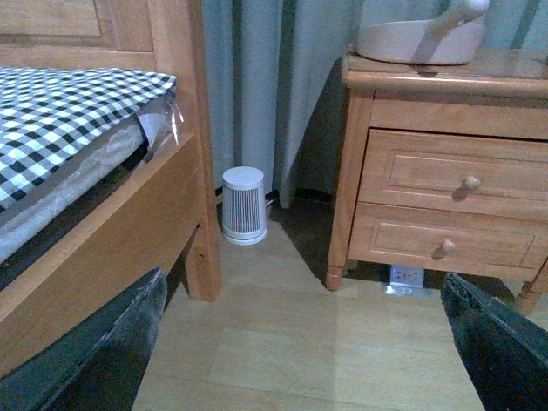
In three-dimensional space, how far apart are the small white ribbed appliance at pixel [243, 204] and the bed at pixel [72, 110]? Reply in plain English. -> distance from the small white ribbed appliance at pixel [243, 204] to the bed at pixel [72, 110] is roughly 24.9in
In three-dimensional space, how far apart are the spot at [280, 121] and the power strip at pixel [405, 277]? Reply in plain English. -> distance from the spot at [280, 121] to the power strip at pixel [405, 277] is roughly 19.6in
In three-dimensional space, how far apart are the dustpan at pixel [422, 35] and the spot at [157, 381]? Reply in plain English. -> distance from the dustpan at pixel [422, 35] to the spot at [157, 381] is roughly 30.3in
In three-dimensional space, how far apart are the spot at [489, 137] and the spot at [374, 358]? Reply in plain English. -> distance from the spot at [489, 137] to the spot at [374, 358] is roughly 17.9in
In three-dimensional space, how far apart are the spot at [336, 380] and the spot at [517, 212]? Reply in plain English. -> distance from the spot at [336, 380] to the spot at [517, 212] is roughly 17.6in
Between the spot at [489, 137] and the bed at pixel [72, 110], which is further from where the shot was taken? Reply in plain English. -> From the camera's viewpoint, the farther of the bed at pixel [72, 110] and the spot at [489, 137] is the spot at [489, 137].
